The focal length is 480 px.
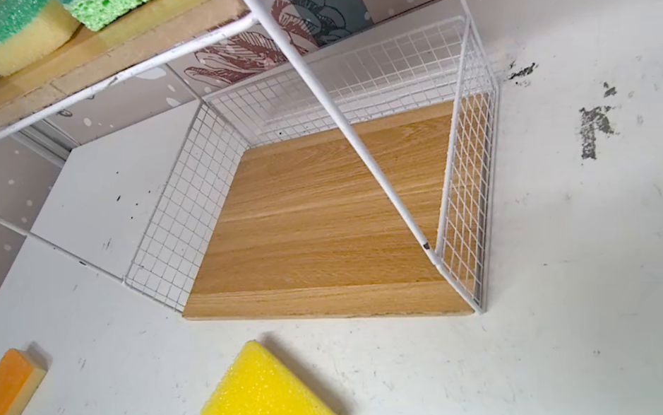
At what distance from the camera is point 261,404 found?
370mm

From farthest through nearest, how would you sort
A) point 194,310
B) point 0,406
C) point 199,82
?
1. point 199,82
2. point 0,406
3. point 194,310

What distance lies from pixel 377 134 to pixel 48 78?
28.3 centimetres

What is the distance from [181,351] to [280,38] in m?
0.381

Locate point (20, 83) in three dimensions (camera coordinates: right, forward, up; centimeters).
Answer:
(-14.7, 25.0, 5.6)

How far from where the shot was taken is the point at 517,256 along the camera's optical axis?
326 millimetres

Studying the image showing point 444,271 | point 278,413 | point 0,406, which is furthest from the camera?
point 0,406

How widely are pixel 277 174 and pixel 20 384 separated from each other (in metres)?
0.361

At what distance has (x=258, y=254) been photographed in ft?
1.511

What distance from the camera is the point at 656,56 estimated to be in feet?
1.107

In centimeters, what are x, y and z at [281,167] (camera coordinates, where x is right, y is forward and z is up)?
(-4.8, 50.9, 3.9)

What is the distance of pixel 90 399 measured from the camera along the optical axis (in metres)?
0.520

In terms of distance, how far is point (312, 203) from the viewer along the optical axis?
1.495 feet

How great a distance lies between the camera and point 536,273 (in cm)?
31.3

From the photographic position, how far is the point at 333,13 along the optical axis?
2.025 feet

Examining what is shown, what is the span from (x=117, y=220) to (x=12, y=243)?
0.983ft

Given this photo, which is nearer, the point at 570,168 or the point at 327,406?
the point at 570,168

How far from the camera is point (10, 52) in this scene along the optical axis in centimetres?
25.4

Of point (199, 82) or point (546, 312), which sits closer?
point (546, 312)

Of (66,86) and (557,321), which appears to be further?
(557,321)

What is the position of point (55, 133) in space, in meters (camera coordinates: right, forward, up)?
(-0.481, 0.914, 0.124)

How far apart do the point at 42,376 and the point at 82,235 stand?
19.2cm

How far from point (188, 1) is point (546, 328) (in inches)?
10.35
